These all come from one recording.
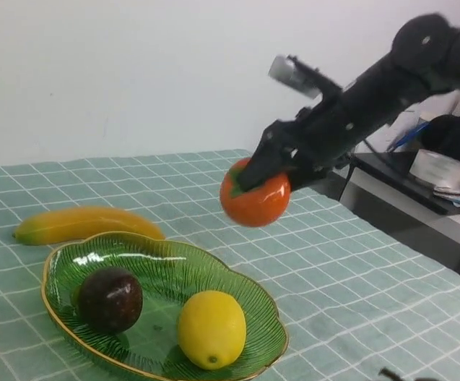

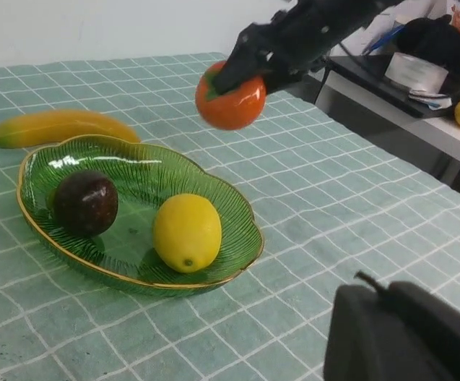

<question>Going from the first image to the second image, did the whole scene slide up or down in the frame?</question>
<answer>up</answer>
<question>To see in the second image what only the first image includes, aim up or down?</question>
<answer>up</answer>
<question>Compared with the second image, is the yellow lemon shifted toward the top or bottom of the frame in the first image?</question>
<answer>bottom</answer>
